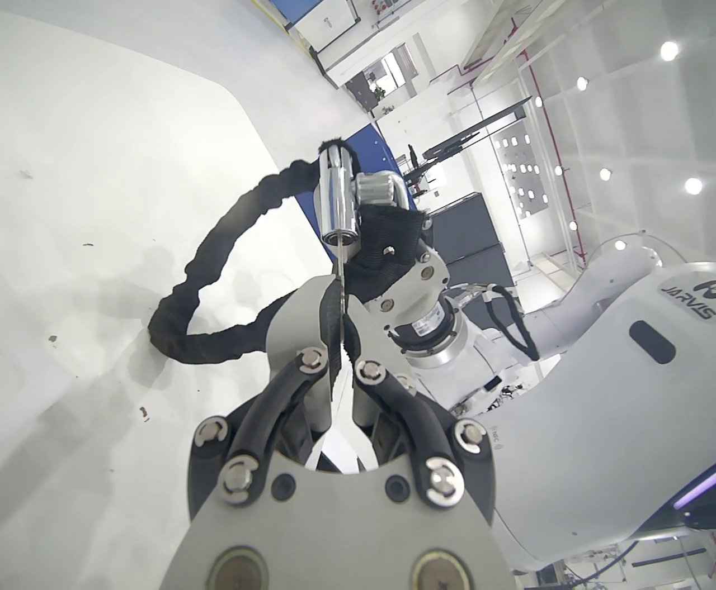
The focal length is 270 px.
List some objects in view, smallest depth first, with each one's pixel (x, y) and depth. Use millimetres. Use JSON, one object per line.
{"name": "dark gray cabinet", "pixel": [465, 237], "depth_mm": 3504}
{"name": "white cabinet", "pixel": [329, 19], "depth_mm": 3977}
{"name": "dark gray cabinet", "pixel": [358, 86], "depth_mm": 5717}

